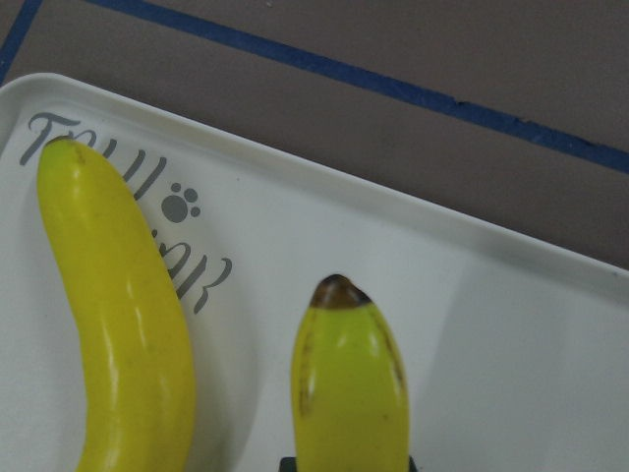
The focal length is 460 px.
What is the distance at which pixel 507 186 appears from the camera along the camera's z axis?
0.21 m

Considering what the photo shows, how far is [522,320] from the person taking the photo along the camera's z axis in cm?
20.3

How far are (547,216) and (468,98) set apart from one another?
2.67 inches

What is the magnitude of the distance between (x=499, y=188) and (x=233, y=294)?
135 millimetres

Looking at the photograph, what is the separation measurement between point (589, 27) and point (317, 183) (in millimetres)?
155

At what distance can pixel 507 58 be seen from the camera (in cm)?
22.4

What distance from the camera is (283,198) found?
8.67 inches

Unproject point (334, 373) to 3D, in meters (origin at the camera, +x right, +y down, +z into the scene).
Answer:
(0.006, 0.039, 0.134)

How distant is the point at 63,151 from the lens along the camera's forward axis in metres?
0.20

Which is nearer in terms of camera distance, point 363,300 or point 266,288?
point 363,300

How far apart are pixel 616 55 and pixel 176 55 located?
22.0 centimetres

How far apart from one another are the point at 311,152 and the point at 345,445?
0.457ft

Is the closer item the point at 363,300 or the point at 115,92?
the point at 363,300

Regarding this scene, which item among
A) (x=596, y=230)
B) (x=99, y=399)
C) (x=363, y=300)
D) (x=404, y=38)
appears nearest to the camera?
(x=363, y=300)

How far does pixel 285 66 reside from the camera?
9.17 inches

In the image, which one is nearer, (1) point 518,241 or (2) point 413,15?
(1) point 518,241

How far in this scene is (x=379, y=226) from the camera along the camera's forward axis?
0.21 meters

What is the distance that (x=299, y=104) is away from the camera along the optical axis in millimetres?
229

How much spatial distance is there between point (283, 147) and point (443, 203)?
8.2cm

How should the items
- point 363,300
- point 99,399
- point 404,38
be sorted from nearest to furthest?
point 363,300, point 99,399, point 404,38

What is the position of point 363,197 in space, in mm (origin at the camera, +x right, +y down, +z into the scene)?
(23, -19, 214)

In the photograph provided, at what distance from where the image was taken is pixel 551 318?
0.664ft

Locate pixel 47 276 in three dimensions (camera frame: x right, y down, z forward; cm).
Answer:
(-13.1, 1.9, 22.3)
